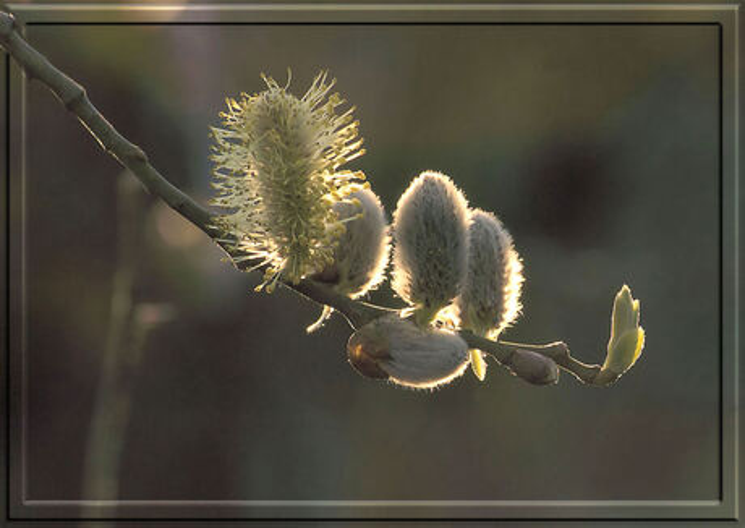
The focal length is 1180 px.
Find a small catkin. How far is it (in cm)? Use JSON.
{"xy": [429, 243], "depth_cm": 16.6}
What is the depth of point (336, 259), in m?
0.18
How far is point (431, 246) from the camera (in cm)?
16.6
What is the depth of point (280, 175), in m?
0.18
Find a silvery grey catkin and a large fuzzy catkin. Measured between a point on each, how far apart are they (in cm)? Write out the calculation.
Silvery grey catkin: at (489, 282), depth ≈ 17.3 cm
Large fuzzy catkin: at (285, 177), depth ≈ 18.4 cm
Gap across the image ≈ 3.5 cm
Depth gap = 18.4 − 17.3 = 1.1 cm
Distance = √(gap across the image² + depth gap²) = √(3.5² + 1.1²) = 3.7 cm
